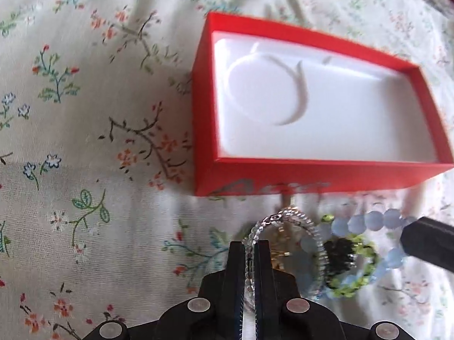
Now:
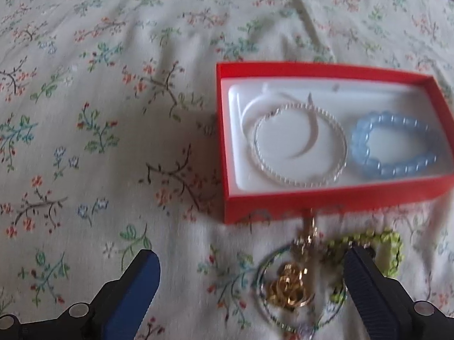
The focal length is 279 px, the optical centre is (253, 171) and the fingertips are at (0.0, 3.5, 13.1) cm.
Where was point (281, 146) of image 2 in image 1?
[267, 111]
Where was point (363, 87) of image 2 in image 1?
[352, 65]
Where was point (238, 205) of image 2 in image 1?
[221, 169]
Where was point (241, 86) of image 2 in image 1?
[231, 41]
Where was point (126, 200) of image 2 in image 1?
[82, 159]
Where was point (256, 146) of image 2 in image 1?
[242, 107]
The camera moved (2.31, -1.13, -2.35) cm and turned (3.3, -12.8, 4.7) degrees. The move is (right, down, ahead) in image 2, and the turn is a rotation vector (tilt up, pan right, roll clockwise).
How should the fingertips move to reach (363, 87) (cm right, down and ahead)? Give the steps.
In image 1: (352, 65)
Lens distortion: large, but it has little effect on this depth
Without the rotation = (352, 65) rotated by (-3.3, 12.8, -4.7) degrees = (417, 62)
Parallax in x = 417 - 363 = 54 px
Pixels from centre = 417 - 253 = 164 px
Depth = (focal length · move right - pixels from centre · move ahead) / parallax = (279 · 2.31 - 164 · (-2.35)) / 54 = (644.49 - (-385.4)) / 54 = 1029.89 / 54 = 19.1 cm
Right of the camera ≈ 8.2 cm
Down from the camera ≈ -6.2 cm
Offset = (right, down, depth) - fingertips = (8.2, -6.2, 19.1) - (0.0, 3.5, 13.1) = (8.2, -9.7, 6.0) cm
Between the fingers? no
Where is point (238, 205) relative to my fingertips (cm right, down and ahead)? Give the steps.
In image 1: (221, 169)
Lens distortion: small
Without the rotation = (221, 169) rotated by (-3.3, 12.8, -4.7) degrees = (284, 185)
Parallax in x = 284 - 238 = 46 px
Pixels from centre = 284 - 253 = 31 px
Depth = (focal length · move right - pixels from centre · move ahead) / parallax = (279 · 2.31 - 31 · (-2.35)) / 46 = (644.49 - (-72.85)) / 46 = 717.34 / 46 = 15.6 cm
Right of the camera = (x - centre x) · depth / focal length = (238 - 253) · 15.6 / 279 = -0.8 cm
Down from the camera = (y - centre y) · depth / focal length = (205 - 171) · 15.6 / 279 = 1.9 cm
Offset = (right, down, depth) - fingertips = (-0.8, 1.9, 15.6) - (0.0, 3.5, 13.1) = (-0.8, -1.6, 2.5) cm
Between the fingers? no
